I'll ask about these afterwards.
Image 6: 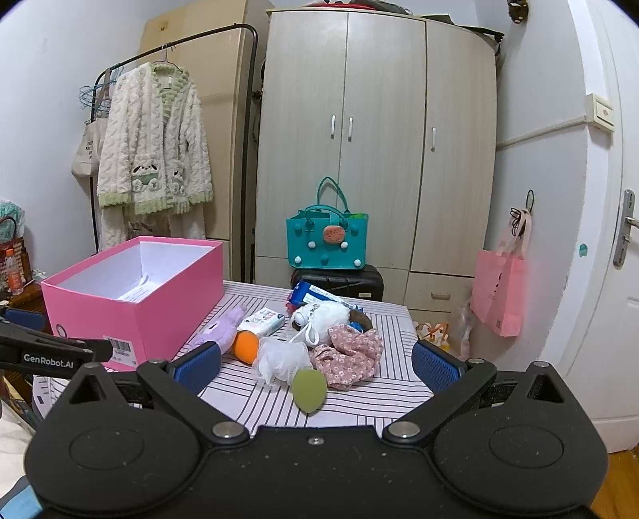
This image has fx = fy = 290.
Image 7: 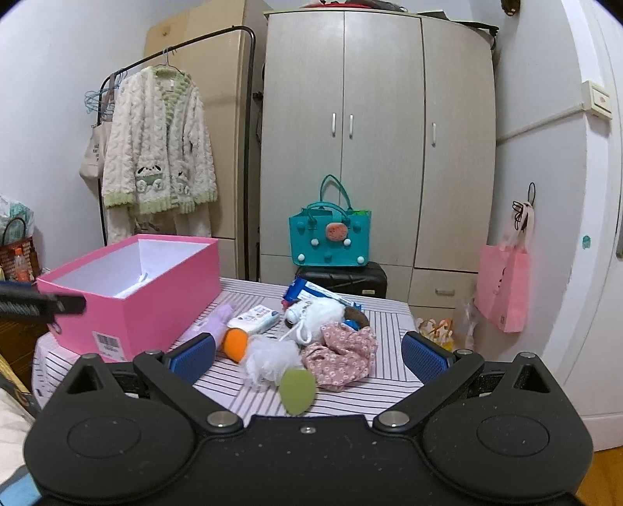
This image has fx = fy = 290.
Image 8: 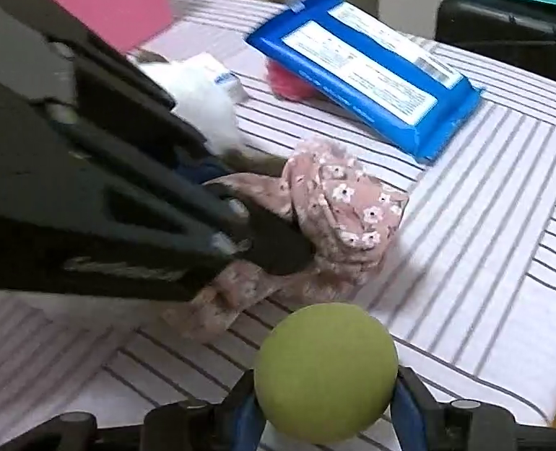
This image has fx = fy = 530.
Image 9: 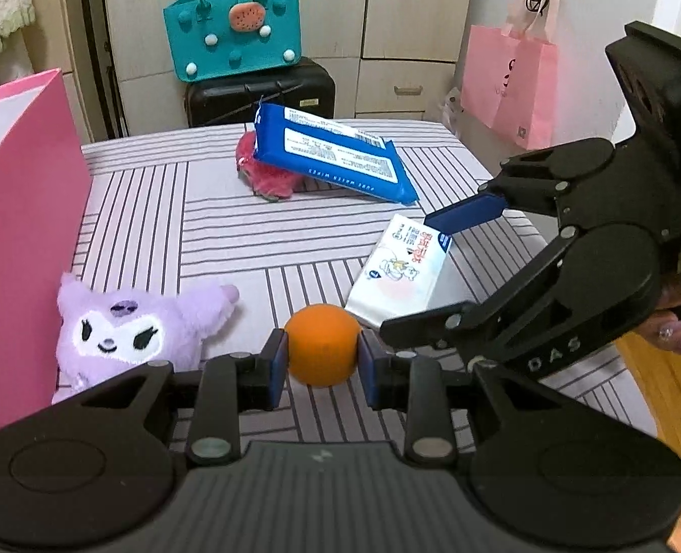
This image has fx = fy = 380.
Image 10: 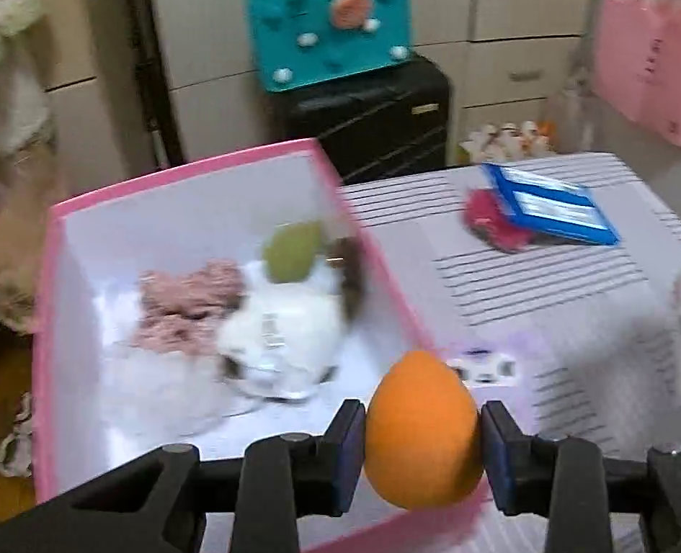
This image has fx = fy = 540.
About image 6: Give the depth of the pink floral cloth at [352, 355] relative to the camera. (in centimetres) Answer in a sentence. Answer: Measured from the camera, the pink floral cloth at [352, 355] is 35.5 centimeters away.
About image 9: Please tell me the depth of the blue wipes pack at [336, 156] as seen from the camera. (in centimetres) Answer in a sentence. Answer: The camera is separated from the blue wipes pack at [336, 156] by 26.4 centimeters.
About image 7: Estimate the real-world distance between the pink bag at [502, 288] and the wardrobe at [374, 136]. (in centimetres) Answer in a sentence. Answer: A string stretched from the pink bag at [502, 288] to the wardrobe at [374, 136] would measure 77.5 centimeters.
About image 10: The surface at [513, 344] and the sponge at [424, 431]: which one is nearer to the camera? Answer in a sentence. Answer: Weighing the surface at [513, 344] against the sponge at [424, 431] for camera distance, the nearer is the sponge at [424, 431].
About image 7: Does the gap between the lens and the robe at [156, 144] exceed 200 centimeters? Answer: nope
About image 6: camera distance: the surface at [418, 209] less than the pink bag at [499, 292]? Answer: nope
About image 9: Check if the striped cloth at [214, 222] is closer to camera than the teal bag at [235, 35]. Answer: yep
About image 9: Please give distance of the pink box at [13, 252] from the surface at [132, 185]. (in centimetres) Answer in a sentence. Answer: Going straight from the pink box at [13, 252] to the surface at [132, 185] covers 15.8 centimeters.
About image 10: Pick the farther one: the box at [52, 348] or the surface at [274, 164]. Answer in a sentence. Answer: Ranking the box at [52, 348] and the surface at [274, 164] by depth, the farther comes out as the surface at [274, 164].
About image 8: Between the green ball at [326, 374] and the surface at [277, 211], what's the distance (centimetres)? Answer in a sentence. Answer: The actual distance between the green ball at [326, 374] and the surface at [277, 211] is close to 7.0 centimeters.
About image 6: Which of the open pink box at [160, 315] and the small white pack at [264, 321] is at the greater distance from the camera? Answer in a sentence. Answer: Of the open pink box at [160, 315] and the small white pack at [264, 321], the one farther from the camera is the small white pack.
